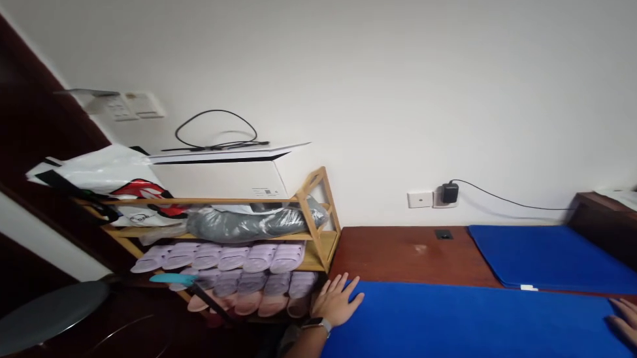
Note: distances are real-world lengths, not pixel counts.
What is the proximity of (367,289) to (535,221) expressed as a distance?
2.321 ft

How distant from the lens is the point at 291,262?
2.253 feet

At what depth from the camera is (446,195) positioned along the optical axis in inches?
24.50

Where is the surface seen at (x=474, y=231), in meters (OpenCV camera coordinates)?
(0.580, 0.258, 0.675)

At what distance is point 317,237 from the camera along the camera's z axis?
1.890 feet

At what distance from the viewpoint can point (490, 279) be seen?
474 mm

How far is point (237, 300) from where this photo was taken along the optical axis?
0.958 meters

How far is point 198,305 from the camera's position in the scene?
0.994 meters

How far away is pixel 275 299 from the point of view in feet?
2.901

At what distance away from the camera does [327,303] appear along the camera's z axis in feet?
1.620

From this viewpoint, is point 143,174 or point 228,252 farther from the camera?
point 228,252

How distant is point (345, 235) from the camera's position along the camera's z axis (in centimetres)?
80.5

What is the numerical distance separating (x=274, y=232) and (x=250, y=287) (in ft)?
1.645

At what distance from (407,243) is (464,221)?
257mm

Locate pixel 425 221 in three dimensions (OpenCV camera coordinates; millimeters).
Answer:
(416, 218, 741)

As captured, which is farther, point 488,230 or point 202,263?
point 202,263

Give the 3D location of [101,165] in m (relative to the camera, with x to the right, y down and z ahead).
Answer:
(-0.537, -0.039, 0.647)

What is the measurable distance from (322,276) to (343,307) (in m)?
0.339

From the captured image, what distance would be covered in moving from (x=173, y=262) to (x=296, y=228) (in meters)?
0.566

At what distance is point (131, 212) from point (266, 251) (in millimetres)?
451
